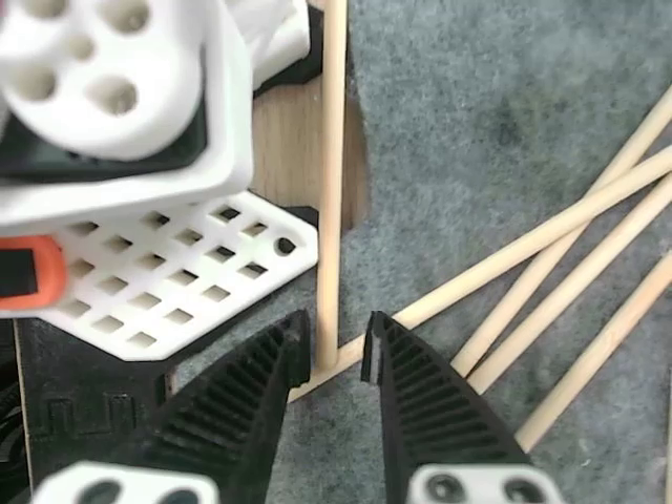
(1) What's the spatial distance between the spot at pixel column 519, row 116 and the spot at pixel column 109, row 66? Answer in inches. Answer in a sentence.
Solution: Measured point to point, the spot at pixel column 519, row 116 and the spot at pixel column 109, row 66 are 5 inches apart.
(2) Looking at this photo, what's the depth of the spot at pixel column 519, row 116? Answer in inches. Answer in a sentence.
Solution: The range from the camera to the spot at pixel column 519, row 116 is 6 inches.
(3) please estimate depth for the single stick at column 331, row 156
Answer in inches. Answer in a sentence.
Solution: The distance between the lens and the single stick at column 331, row 156 is 6 inches.
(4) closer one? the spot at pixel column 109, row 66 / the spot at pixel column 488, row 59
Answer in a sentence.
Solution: Checking the spot at pixel column 109, row 66 against the spot at pixel column 488, row 59, the one with less depth is the spot at pixel column 109, row 66.
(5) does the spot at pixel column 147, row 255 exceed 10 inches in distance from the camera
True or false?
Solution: false
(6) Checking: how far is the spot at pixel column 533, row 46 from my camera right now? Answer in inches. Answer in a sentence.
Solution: Judging by eye, the spot at pixel column 533, row 46 is 6 inches from the camera.
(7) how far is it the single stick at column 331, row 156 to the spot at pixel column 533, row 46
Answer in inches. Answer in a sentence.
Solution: Going straight from the single stick at column 331, row 156 to the spot at pixel column 533, row 46 covers 3 inches.
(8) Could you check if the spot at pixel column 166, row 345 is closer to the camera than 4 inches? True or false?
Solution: false
